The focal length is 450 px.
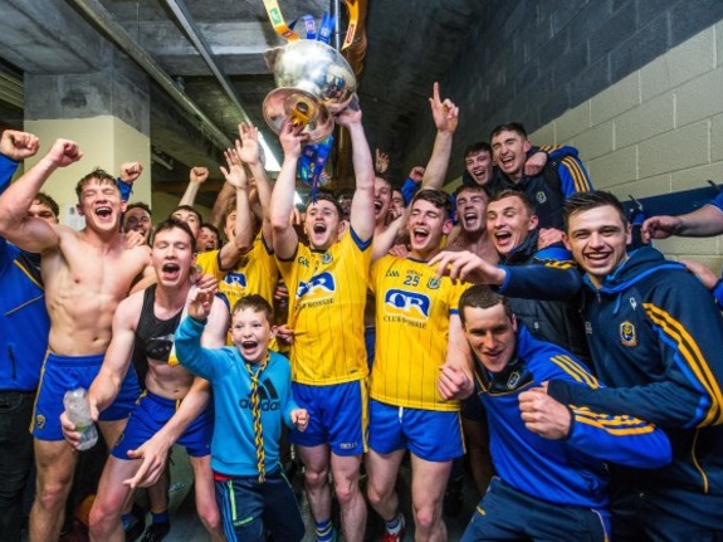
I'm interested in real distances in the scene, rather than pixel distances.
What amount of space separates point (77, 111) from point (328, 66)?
3.09 m

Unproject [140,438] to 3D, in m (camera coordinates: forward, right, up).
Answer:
(2.30, -1.15, -0.87)

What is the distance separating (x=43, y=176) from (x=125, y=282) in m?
0.71

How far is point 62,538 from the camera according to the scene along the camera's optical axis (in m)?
2.60

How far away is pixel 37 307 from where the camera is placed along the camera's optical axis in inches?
99.3

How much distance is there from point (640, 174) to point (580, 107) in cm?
83

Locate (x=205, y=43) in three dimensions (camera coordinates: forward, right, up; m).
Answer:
(3.79, -1.33, 1.95)

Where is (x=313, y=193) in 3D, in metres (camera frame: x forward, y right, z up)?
(2.59, -0.28, 0.45)

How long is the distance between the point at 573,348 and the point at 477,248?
0.96 m

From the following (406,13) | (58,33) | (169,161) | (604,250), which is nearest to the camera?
(604,250)

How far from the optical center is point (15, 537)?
7.83ft

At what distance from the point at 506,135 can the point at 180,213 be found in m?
2.34

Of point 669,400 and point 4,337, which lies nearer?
point 669,400

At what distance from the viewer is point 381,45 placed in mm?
6014

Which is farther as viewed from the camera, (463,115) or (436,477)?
(463,115)

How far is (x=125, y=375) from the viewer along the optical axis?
2.38 meters

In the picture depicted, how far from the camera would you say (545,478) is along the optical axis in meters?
1.77

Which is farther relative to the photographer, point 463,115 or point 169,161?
point 169,161

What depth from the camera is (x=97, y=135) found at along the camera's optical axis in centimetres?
414

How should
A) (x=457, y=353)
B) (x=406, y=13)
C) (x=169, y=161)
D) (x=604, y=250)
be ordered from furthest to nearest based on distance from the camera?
(x=169, y=161), (x=406, y=13), (x=457, y=353), (x=604, y=250)

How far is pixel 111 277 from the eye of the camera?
257 centimetres

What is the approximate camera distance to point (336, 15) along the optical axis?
9.73ft

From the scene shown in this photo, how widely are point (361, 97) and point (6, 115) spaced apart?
5145 millimetres
